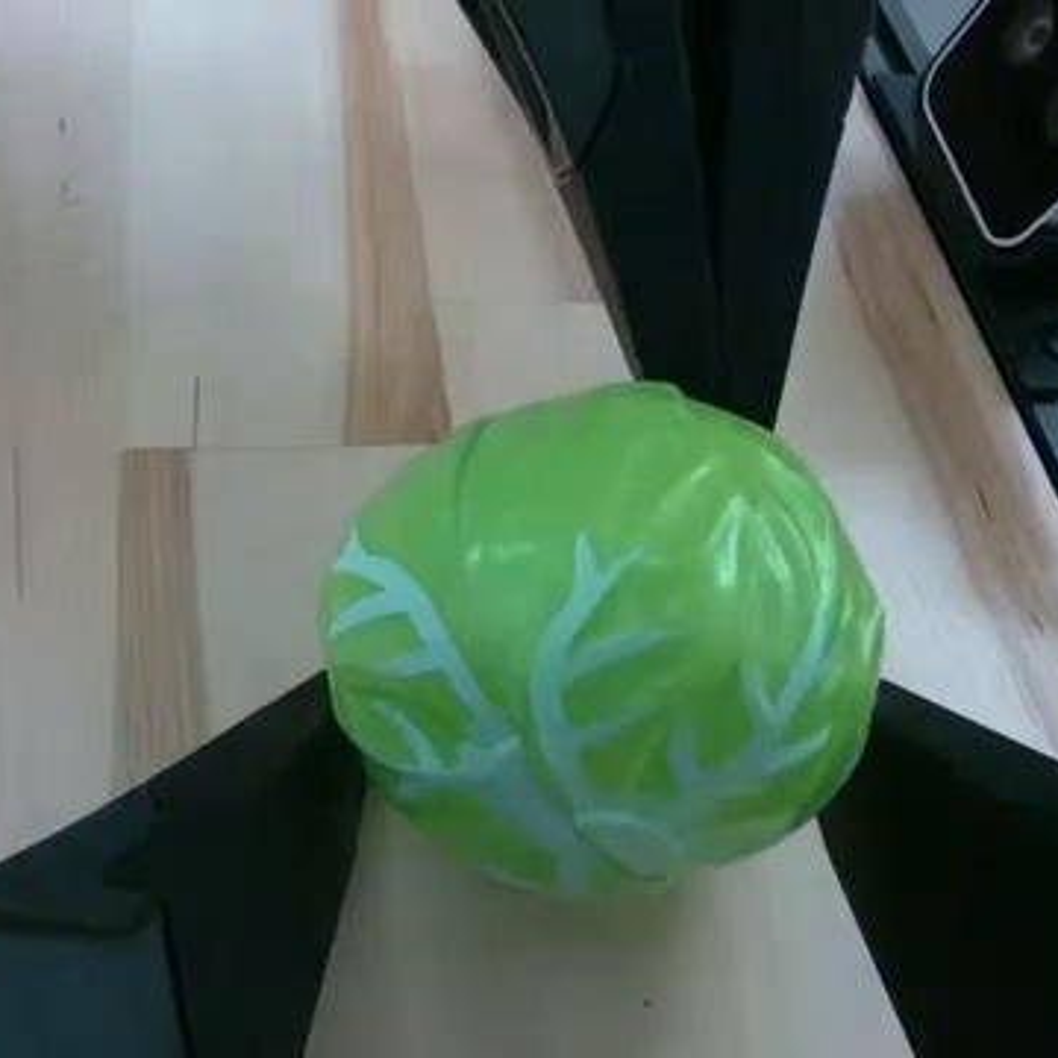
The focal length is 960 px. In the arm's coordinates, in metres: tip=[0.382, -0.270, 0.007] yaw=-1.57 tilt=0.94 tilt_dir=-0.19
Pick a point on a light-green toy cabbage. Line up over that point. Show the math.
Light-green toy cabbage: at (603, 683)
Spot straight below the gripper: (576, 704)
Error right in the picture: about -0.009 m, ignoring height (the point only appears right of the landing spot because of the viewpoint)
Error up in the picture: about -0.013 m, ignoring height (the point only appears above the landing spot because of the viewpoint)
Picture right, in the arm's axes = (cos(yaw), sin(yaw)) = (cos(-1.57), sin(-1.57)) = (0.001, -1.000)
Picture up, in the arm's axes = (-sin(yaw), cos(yaw)) = (1.000, 0.001)
Move = error right * picture right + error up * picture up = -0.009 * (0.001, -1.000) + (-0.013) * (1.000, 0.001) = (-0.013, 0.009) m
New position = tip + move = (0.382, -0.270) + (-0.013, 0.009) = (0.369, -0.261) m
Distance to move = sqrt((-0.013)^2 + 0.009^2) = 0.016 m
Lined up already (within 0.02 m)? 0.016 < 0.02, so yes
